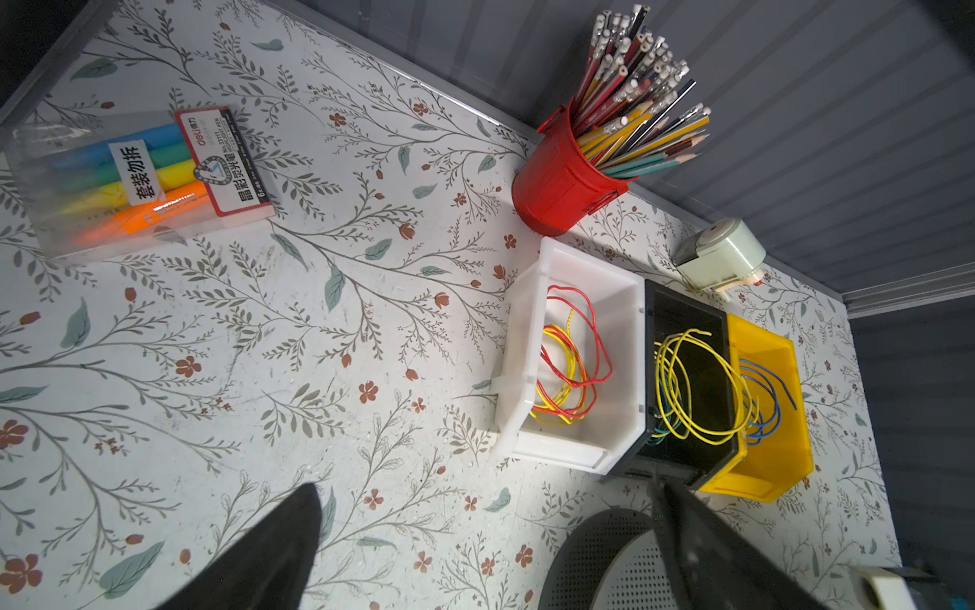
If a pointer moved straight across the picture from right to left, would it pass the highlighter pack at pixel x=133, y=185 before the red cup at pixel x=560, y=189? no
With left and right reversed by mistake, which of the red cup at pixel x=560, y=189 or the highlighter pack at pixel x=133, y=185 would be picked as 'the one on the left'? the red cup
